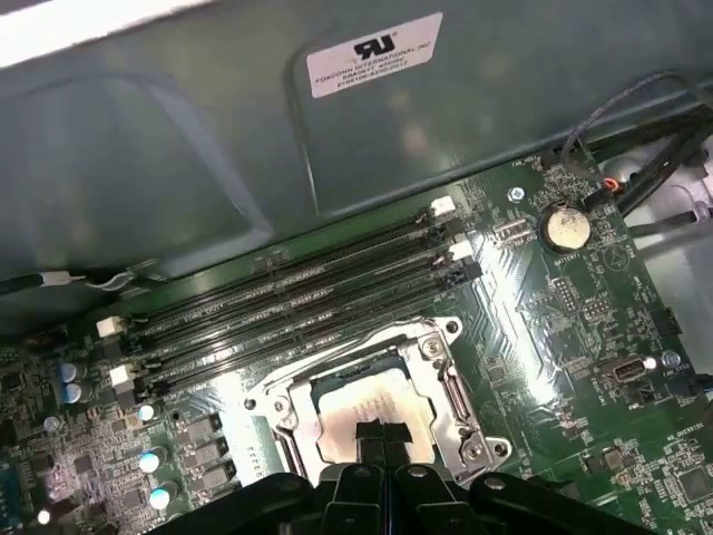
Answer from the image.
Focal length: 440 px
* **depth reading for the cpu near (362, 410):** 186 millimeters
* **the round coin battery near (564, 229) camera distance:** 201 millimeters
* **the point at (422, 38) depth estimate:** 98 millimeters
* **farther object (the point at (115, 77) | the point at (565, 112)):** the point at (565, 112)
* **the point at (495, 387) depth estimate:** 196 millimeters
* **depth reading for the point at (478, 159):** 203 millimeters
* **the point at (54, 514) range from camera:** 177 millimeters
